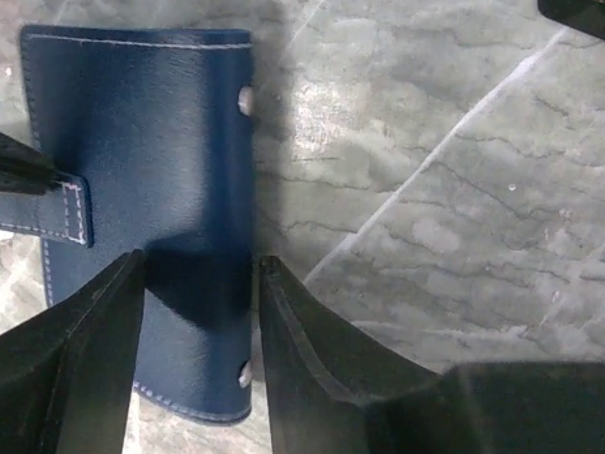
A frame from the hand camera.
Pick the farther one: point 496,252 or point 91,214.
Point 91,214
Could you figure out which of point 33,345 and point 118,202 is farther away?
Point 118,202
Say the depth of point 476,294.
13.0 cm
depth from camera for point 55,58
14.0 cm
